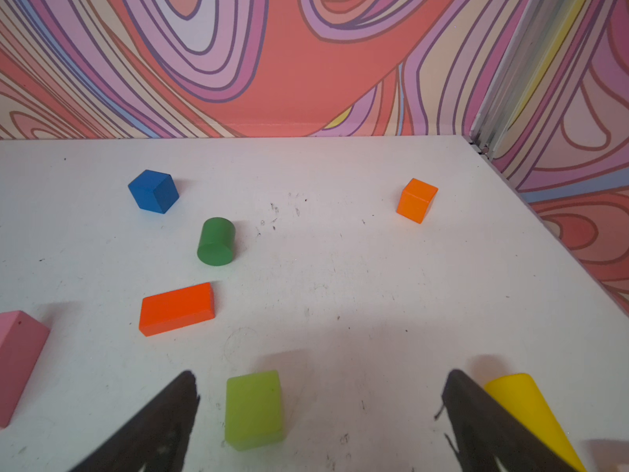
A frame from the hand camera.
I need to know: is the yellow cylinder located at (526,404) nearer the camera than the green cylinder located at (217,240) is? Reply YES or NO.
YES
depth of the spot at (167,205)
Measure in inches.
About 11.7 in
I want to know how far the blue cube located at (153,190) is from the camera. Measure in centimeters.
About 27.4 cm
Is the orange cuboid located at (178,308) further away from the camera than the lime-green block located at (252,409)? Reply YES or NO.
YES
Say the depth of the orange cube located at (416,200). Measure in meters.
About 0.279 m
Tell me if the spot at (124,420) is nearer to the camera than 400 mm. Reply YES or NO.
YES
